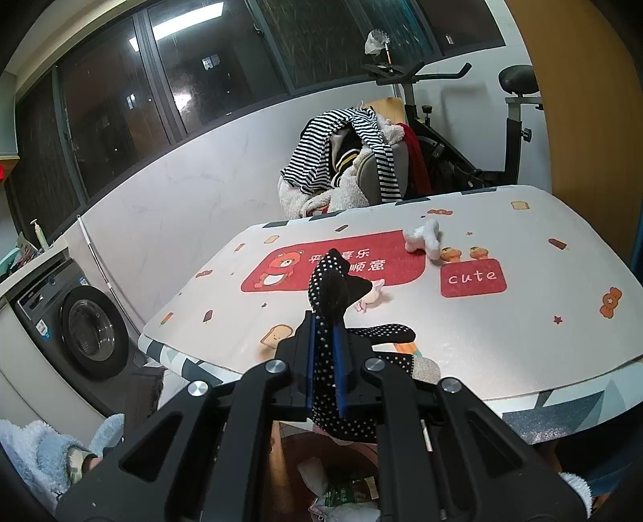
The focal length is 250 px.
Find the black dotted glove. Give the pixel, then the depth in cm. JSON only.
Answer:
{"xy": [334, 289], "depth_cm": 13.0}

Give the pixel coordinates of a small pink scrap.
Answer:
(372, 295)

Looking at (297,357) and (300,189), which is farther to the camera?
(300,189)

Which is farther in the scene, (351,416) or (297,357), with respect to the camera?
(297,357)

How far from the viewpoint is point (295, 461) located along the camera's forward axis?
13.94 inches

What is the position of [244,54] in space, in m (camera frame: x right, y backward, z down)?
(-0.494, -1.115, -1.291)

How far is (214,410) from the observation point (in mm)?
62

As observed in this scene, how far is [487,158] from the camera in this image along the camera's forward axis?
41.22 inches

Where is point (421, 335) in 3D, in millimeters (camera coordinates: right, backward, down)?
(113, -257, 89)

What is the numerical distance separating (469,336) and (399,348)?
0.08 meters

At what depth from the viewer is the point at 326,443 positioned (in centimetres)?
33.7

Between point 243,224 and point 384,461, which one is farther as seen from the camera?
point 243,224

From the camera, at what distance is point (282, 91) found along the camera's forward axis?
4.288 ft

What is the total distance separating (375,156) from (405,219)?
38.6 cm

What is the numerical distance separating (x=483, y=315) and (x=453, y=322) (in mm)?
39

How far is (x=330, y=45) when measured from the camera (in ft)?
4.33

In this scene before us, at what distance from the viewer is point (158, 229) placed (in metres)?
1.12

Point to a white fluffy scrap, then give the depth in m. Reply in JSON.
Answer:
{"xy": [424, 237], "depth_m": 0.370}

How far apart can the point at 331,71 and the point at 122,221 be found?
1.66 metres

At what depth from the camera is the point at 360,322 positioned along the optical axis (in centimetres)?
31.5
